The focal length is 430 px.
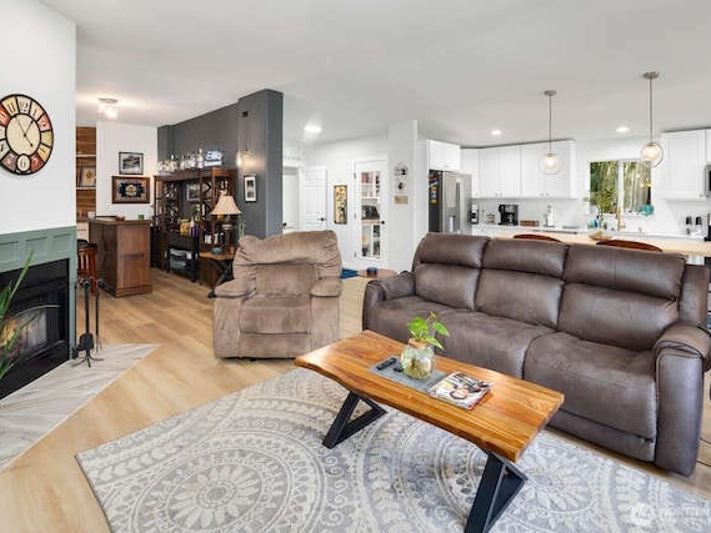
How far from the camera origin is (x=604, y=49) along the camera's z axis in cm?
360

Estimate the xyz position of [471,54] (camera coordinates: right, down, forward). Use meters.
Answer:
(1.01, -1.85, 3.77)

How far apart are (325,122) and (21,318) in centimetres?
496

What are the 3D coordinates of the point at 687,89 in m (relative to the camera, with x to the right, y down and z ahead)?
(3.47, -1.85, 4.58)

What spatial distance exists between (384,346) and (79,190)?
7053 millimetres

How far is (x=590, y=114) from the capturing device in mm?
5727

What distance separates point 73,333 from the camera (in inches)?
132

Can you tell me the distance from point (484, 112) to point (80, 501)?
581 cm

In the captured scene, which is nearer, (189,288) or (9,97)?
(9,97)

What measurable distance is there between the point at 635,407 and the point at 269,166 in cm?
430

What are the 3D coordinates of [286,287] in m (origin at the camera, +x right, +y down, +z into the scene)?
(-0.61, 0.19, 3.78)

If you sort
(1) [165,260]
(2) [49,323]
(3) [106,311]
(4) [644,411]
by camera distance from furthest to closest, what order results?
(1) [165,260]
(3) [106,311]
(2) [49,323]
(4) [644,411]

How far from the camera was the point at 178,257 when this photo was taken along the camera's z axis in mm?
7018

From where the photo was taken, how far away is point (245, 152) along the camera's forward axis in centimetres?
548

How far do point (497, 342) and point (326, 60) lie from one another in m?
2.97

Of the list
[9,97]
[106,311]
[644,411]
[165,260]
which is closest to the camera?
[644,411]

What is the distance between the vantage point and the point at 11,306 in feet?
9.15

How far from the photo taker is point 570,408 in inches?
89.7

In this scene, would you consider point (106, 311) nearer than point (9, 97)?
No

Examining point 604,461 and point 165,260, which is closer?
point 604,461

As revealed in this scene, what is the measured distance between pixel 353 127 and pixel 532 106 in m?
2.82

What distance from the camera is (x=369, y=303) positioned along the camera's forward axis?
11.4 feet

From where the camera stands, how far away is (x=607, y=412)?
83.9 inches
